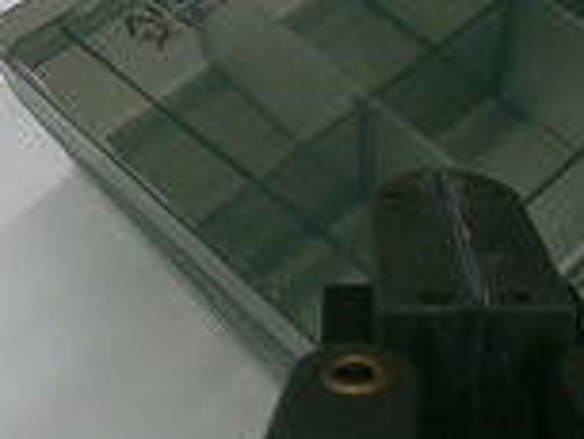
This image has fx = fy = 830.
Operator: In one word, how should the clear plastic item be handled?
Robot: Gently
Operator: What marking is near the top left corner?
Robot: Dark printed characters
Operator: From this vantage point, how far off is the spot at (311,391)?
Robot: 69 millimeters
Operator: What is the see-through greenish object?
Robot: It is a clear plastic box divided into compartments.
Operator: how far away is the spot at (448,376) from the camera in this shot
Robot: 78 millimeters
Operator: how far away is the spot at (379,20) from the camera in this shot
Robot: 226 millimeters
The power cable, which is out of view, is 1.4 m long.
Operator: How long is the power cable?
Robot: 1.4 m
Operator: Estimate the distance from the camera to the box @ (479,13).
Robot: 203 millimeters
